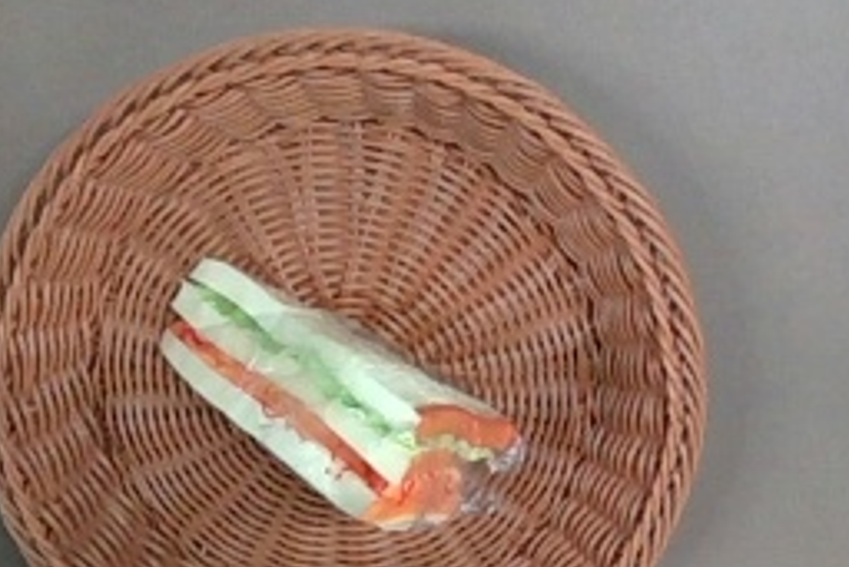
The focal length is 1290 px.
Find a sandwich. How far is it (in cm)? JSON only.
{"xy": [333, 396], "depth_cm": 46.6}
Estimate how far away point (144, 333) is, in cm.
55.3
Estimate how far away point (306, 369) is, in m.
0.478
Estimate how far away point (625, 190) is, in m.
0.493
